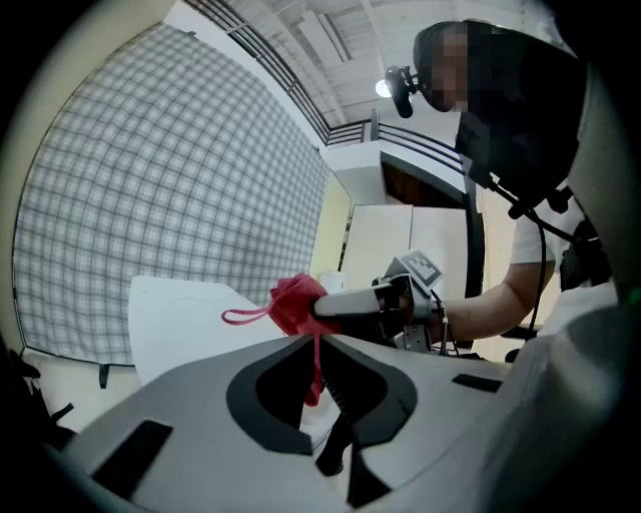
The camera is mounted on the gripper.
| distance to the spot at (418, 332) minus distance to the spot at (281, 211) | -35 in |
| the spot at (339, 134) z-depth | 112 in |
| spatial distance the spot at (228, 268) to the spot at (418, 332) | 33 in |
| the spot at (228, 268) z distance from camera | 29 in |
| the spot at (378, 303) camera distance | 6 in |
